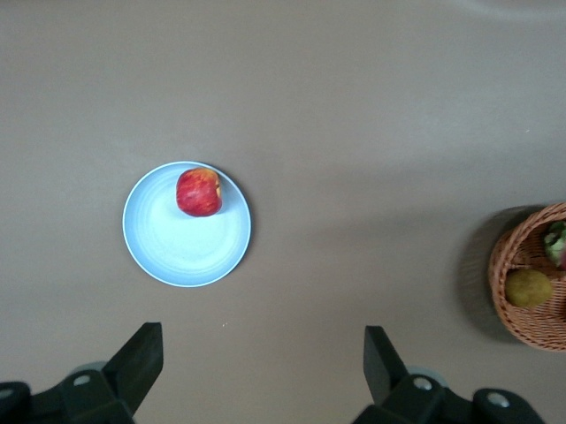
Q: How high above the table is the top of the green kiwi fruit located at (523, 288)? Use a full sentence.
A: Measured up from the table, the highest point of the green kiwi fruit located at (523, 288) is at 0.066m.
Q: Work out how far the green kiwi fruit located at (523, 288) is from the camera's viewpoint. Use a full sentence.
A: The green kiwi fruit located at (523, 288) appears at a camera distance of 0.532m.
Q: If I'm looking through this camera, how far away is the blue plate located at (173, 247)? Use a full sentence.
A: From where the picture was taken, the blue plate located at (173, 247) is about 0.556m away.
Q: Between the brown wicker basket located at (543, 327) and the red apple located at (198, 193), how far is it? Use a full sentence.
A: The segment joining the red apple located at (198, 193) and the brown wicker basket located at (543, 327) has a length of 0.608m.
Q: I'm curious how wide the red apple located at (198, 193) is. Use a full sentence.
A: The breadth of the red apple located at (198, 193) is about 0.063m.
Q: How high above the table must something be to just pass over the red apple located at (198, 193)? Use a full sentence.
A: Measured up from the table, the highest point of the red apple located at (198, 193) is at 0.055m.
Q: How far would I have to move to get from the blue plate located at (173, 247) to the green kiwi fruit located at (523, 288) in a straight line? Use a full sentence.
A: The estimated distance from the green kiwi fruit located at (523, 288) to the blue plate located at (173, 247) is 0.559m.
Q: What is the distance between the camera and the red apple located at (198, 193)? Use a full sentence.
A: The red apple located at (198, 193) has a depth from the camera of 0.499m.
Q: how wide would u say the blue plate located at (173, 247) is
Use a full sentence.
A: The blue plate located at (173, 247) is approximately 0.199m in width.
